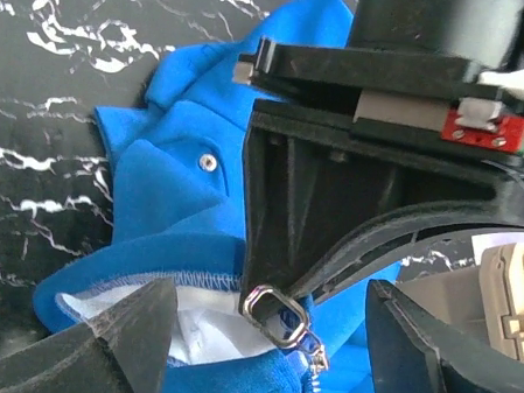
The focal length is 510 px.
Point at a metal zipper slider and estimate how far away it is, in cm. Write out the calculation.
Position in the image: (284, 328)
Edges: (252, 290), (328, 363)
Span in the image = sqrt((328 - 252)^2 + (363 - 290)^2) = 105 px
Physical span ≈ 3.9 cm
Depth = focal length * physical span / span in the image = 510 * 3.9 / 105 = 18.9 cm
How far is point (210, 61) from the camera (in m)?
0.490
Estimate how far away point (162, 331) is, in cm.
13.0
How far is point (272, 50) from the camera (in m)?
0.159
